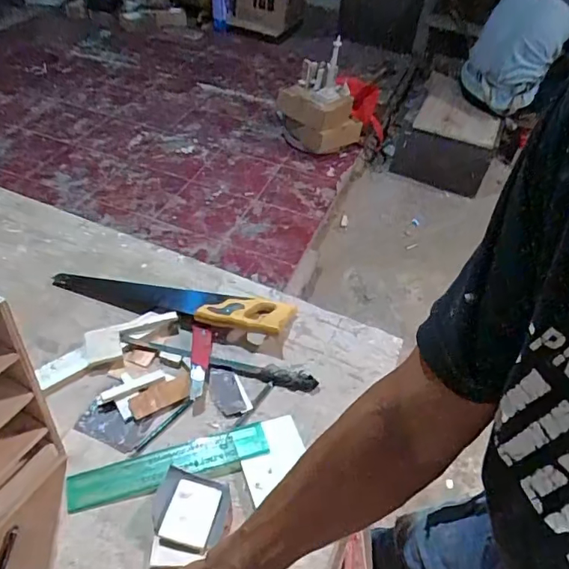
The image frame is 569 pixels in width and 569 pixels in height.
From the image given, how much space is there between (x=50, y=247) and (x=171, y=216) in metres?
1.093

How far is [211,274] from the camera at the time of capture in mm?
892

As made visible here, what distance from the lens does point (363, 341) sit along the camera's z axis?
82.8 centimetres

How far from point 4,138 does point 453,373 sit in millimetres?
2799

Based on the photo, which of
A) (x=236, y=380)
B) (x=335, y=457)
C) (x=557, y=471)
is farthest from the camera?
(x=236, y=380)

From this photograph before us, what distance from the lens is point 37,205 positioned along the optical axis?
3.388ft

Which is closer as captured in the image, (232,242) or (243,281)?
(243,281)

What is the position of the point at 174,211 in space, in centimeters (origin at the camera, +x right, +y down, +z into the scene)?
(-45.3, -30.1, 204.3)

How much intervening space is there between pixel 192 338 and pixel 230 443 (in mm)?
197

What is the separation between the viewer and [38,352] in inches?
29.74

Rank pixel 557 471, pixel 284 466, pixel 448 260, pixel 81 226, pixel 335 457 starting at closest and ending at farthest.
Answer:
pixel 557 471, pixel 335 457, pixel 284 466, pixel 81 226, pixel 448 260

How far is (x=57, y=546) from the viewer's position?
57.0cm

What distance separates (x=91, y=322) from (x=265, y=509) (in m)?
0.512

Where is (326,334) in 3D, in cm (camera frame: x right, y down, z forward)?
(7.0, 8.4, 83.6)

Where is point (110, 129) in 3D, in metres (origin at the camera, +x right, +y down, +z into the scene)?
(-0.874, -0.776, 2.486)

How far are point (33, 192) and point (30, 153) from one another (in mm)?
231

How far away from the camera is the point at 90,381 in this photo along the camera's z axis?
726 mm

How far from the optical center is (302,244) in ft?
6.324

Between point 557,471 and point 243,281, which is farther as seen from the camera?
point 243,281

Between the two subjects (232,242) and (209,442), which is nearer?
(209,442)

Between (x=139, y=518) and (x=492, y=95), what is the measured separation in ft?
7.764

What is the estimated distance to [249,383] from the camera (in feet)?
2.453

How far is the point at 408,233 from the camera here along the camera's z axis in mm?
2166
